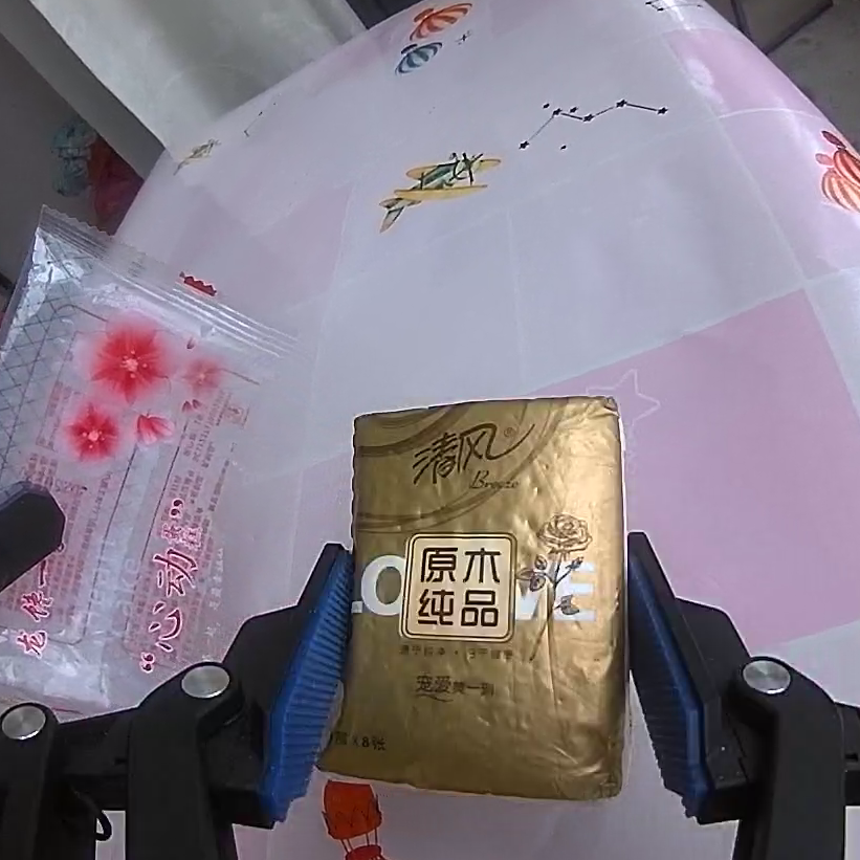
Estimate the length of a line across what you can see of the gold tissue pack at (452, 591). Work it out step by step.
Actual span: about 4.5 cm
Endpoints: (355, 587), (623, 600)
Apparent span = sqrt((623 - 355)^2 + (600 - 587)^2) = 268 px
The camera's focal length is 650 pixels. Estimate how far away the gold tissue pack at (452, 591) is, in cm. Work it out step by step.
Distance from the camera = focal length * actual span / apparent span = 650 * 4.5 / 268 = 10.9 cm
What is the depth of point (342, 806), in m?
0.161
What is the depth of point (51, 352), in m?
0.140
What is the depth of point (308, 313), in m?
0.311
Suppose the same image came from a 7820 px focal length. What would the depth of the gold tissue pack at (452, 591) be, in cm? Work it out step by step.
Distance from the camera = focal length * actual span / apparent span = 7820 * 4.5 / 268 = 131.3 cm
